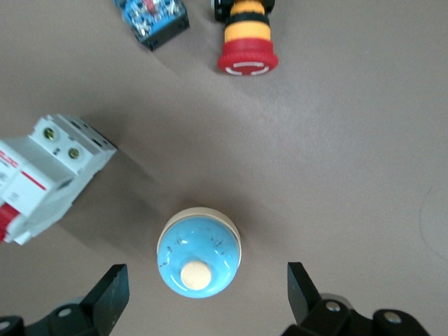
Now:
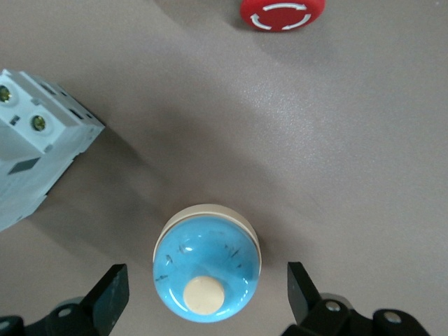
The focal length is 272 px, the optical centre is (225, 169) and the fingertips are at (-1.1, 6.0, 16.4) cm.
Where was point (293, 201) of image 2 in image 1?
[265, 203]
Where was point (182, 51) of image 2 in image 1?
[175, 90]
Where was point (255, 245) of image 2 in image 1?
[235, 237]
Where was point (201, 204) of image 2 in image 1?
[193, 207]
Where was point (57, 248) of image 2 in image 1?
[81, 245]
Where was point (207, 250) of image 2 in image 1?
[198, 242]
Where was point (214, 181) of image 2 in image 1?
[203, 189]
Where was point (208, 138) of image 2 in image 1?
[197, 157]
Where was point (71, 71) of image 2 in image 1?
[90, 108]
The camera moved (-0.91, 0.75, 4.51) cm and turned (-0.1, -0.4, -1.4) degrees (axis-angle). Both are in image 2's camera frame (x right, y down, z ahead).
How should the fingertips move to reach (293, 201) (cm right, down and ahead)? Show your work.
In image 1: (265, 203)
Lens distortion: small
With the camera's turn undone = (265, 203) rotated by (0.1, 0.4, 1.4) degrees = (266, 204)
Shift in x = 266 - 293 = -27 px
Pixels from centre = 266 - 225 = 41 px
Depth = (focal length * move right - pixels from centre * move ahead) / shift = (272 * (-0.91) - 41 * 4.51) / (-27) = (-247.52 - 184.91) / (-27) = -432.43 / (-27) = 16.0 cm
Right of the camera = (x - centre x) * depth / focal length = (293 - 225) * 16.0 / 272 = 4.0 cm
Down from the camera = (y - centre y) * depth / focal length = (201 - 169) * 16.0 / 272 = 1.9 cm
Offset = (right, down, depth) - fingertips = (4.0, 1.9, 16.0) - (-1.1, 6.0, 16.4) = (5.1, -4.1, -0.4) cm
Between the fingers? no
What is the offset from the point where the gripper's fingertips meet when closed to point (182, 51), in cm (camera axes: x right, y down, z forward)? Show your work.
In image 1: (175, 90)
Lens distortion: small
With the camera's turn undone = (175, 90) rotated by (0.1, 0.4, 1.4) degrees = (179, 88)
Shift in y = 88 - 51 = 37 px
Pixels from centre = 88 - 169 = -81 px
Depth = (focal length * move down - pixels from centre * move ahead) / shift = (272 * 0.75 - (-81) * 4.51) / 37 = (204 - (-365.31)) / 37 = 569.31 / 37 = 15.4 cm
Right of the camera = (x - centre x) * depth / focal length = (182 - 225) * 15.4 / 272 = -2.4 cm
Down from the camera = (y - centre y) * depth / focal length = (51 - 169) * 15.4 / 272 = -6.7 cm
Offset = (right, down, depth) - fingertips = (-2.4, -6.7, 15.4) - (-1.1, 6.0, 16.4) = (-1.3, -12.7, -1.0) cm
Between the fingers? no
